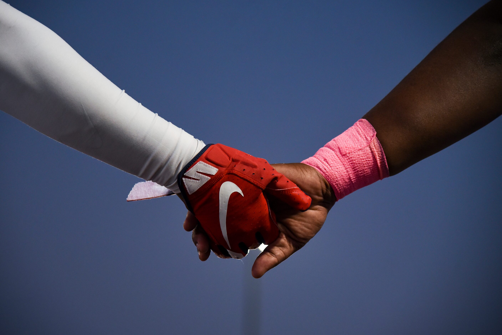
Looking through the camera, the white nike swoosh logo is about 39.1 cm away.
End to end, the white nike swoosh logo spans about 7.0 cm.
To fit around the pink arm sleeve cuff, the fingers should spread 7.3 cm.
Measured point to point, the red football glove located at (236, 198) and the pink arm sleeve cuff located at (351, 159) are 16.4 cm apart.
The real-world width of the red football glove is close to 10.9 cm.
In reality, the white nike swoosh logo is 2.6 cm wide.
